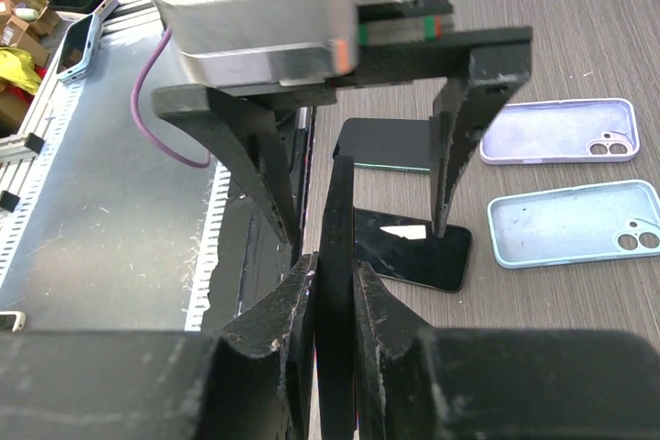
Operator: Should the end effector go left or right so it's aligned with the dark phone located at (x=420, y=258)? Tell me briefly.
Robot: My answer: right.
Operator: How far is the light blue case located at (x=599, y=222) from where the fingertips are in cm? Tell me briefly.
Robot: 33.9 centimeters away.
Operator: The dark phone located at (x=420, y=258) — depth in cm? Tell me briefly.
Robot: Approximately 41.1 centimeters.
